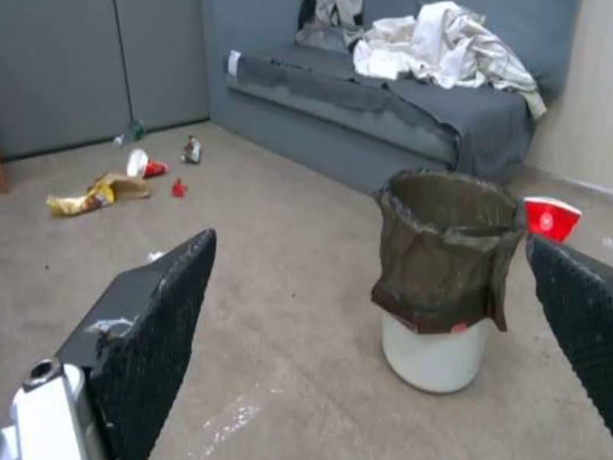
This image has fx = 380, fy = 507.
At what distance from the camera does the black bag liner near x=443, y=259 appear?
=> Close to 542 mm.
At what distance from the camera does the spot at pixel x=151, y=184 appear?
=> Close to 1382 mm.
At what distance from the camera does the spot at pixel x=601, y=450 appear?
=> Close to 558 mm.
